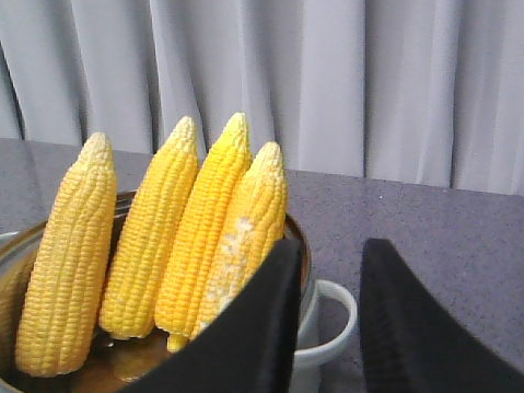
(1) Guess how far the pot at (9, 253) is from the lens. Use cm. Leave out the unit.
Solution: 40.4
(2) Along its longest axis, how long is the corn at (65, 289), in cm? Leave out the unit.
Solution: 17.8
